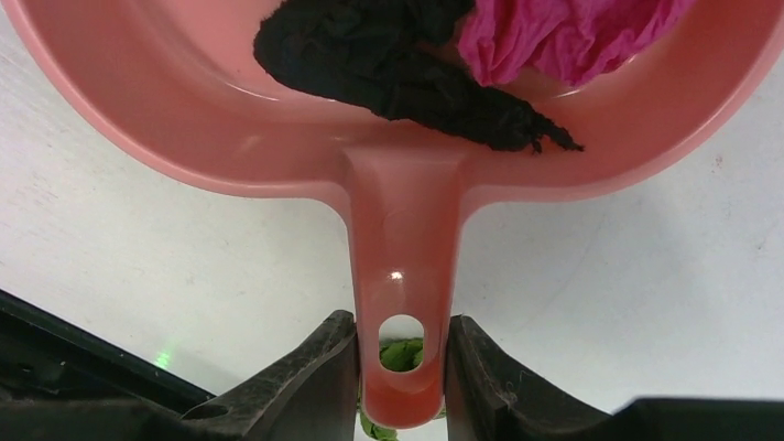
I'm curious how wide the handle is. Roughly is fine.

2cm

For this image, determine the depth of the pink dustpan.
(A) 5cm
(B) 1cm
(C) 10cm
(D) 2cm

C

